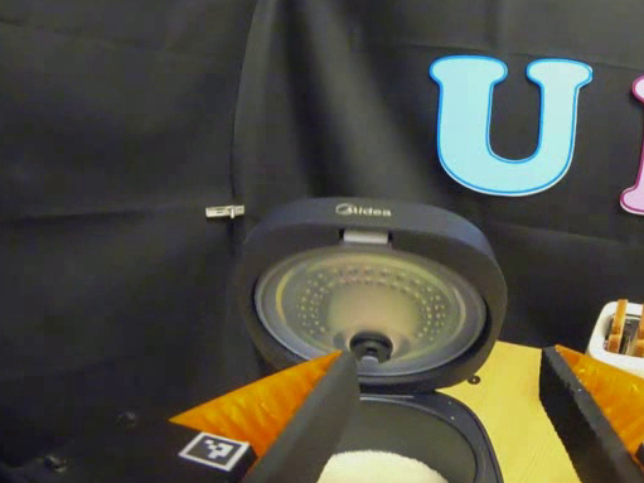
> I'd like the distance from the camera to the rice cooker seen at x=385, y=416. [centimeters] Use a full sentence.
From the viewpoint of this photo, the rice cooker seen at x=385, y=416 is 41.1 cm away.
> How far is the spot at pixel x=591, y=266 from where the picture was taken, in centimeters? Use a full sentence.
In this image, the depth of the spot at pixel x=591, y=266 is roughly 65.4 cm.
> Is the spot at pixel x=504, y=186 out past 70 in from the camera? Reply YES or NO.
NO
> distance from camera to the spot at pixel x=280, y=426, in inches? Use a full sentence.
The spot at pixel x=280, y=426 has a depth from the camera of 4.2 in.
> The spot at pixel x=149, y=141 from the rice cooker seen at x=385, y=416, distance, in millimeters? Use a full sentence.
The spot at pixel x=149, y=141 and the rice cooker seen at x=385, y=416 sit about 762 mm from each other.
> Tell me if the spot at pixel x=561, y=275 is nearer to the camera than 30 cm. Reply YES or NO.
NO
